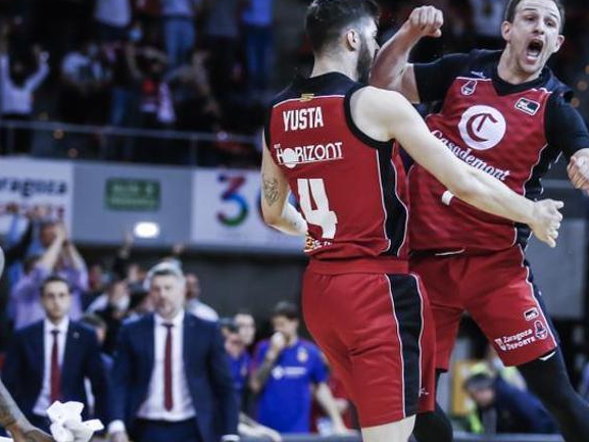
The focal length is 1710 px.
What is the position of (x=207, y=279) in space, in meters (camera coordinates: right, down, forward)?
(-1.13, 0.76, 22.22)

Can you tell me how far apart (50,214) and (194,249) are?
2584mm

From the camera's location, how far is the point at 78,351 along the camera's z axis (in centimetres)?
1162

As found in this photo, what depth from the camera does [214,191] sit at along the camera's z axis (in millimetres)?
21868

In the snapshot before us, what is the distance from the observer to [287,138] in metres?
6.95

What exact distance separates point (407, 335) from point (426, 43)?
56.4ft

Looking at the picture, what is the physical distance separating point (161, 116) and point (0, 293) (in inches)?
356

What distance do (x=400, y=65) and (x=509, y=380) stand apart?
998 centimetres

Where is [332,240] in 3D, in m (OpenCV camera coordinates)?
(0.16, 0.08, 7.02)

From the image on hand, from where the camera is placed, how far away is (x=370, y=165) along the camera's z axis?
682cm

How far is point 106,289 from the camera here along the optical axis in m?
17.0

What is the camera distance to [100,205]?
21.5 m

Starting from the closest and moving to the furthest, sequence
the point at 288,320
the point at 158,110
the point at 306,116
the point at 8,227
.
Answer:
the point at 306,116, the point at 288,320, the point at 8,227, the point at 158,110

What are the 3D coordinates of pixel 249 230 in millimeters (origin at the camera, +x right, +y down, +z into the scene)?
(-576, 118, 21965)

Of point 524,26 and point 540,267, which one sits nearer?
point 524,26

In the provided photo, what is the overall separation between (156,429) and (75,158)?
416 inches

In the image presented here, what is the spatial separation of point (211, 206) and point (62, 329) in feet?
33.6

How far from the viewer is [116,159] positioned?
867 inches

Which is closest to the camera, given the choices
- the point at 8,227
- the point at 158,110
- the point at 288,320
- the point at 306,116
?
the point at 306,116

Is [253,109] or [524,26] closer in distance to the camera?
[524,26]

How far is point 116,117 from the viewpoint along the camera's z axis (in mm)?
22295

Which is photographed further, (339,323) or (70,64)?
(70,64)

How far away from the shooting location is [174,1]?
23396 millimetres
